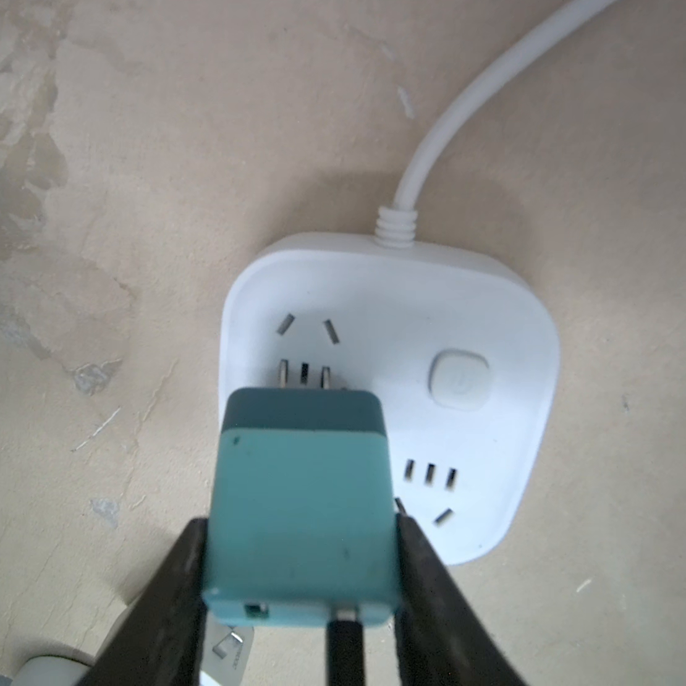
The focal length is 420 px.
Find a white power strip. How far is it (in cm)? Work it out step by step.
Location: (471, 303)
Opposite edges: (244, 269), (537, 452)
Apparent size = √((537 − 244)² + (452 − 269)²) = 345 px
Actual size ≈ 9.9 cm
Distance = focal length × actual size ÷ apparent size = 420 × 9.9 ÷ 345 = 12.1 cm
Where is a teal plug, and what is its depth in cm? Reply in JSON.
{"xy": [301, 508], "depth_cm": 8.7}
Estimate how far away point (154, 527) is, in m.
0.205
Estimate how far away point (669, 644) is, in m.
0.169
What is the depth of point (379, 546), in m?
0.083
